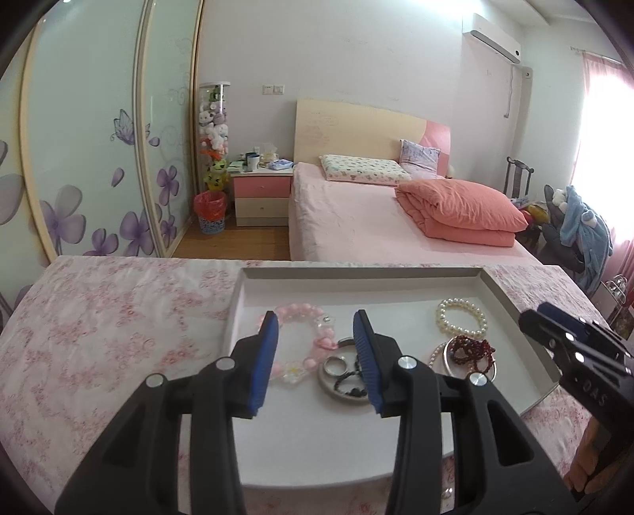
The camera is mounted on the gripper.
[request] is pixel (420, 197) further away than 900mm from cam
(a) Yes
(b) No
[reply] (a)
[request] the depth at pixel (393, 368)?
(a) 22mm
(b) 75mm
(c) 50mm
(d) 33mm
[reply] (b)
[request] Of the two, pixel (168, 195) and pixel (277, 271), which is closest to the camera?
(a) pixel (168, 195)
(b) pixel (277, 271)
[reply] (b)
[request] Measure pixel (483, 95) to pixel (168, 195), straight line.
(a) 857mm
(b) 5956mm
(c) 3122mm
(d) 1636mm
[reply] (c)
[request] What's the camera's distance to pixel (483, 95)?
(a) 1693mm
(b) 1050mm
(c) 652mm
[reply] (a)
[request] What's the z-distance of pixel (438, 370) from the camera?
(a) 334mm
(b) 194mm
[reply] (b)
